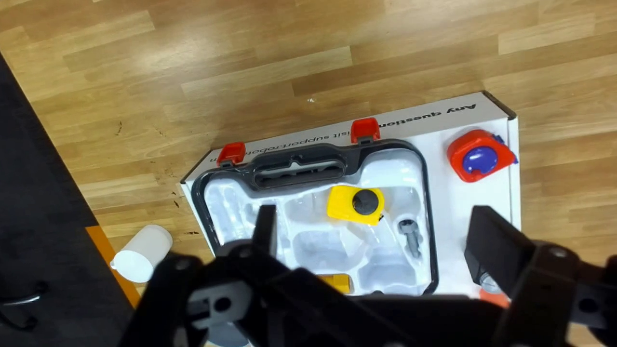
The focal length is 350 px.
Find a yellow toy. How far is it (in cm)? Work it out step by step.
Location: (354, 203)
Endpoints: (328, 199), (383, 208)
Apparent size = √((383 − 328)² + (208 − 199)²) = 56 px
True size ≈ 6.4 cm
Distance = focal length × true size / apparent size = 350 × 6.4 / 56 = 40.0 cm
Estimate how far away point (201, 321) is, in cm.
11.2
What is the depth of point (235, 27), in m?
0.49
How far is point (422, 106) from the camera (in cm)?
49.2
